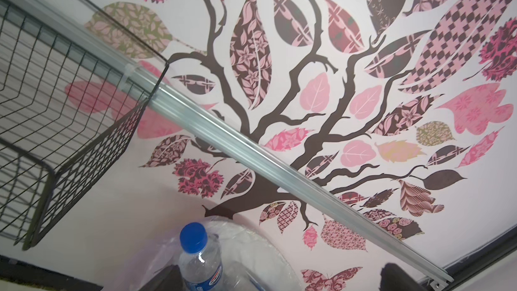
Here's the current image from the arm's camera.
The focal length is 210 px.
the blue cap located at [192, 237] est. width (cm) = 3.1
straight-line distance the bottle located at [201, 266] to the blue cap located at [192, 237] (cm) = 5.0
